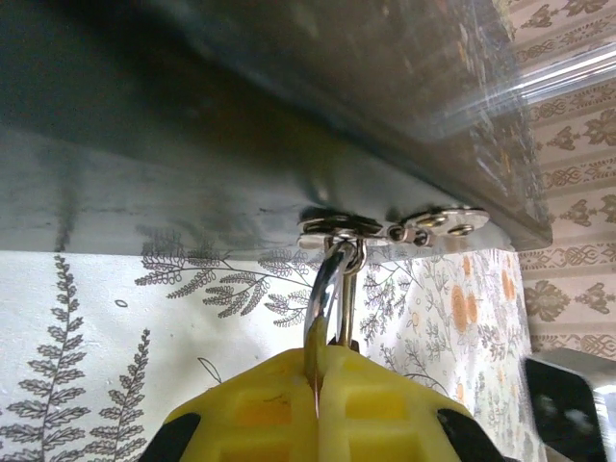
farthest of point (224, 258) and point (355, 372): point (224, 258)
deeper of point (473, 338) and point (93, 341): point (473, 338)
point (373, 357)/point (497, 272) farther from lens: point (497, 272)
Distance (point (373, 357), point (224, 258)) (centimetres): 10.8
point (93, 341) distance from point (497, 272) (centimetres): 46.7
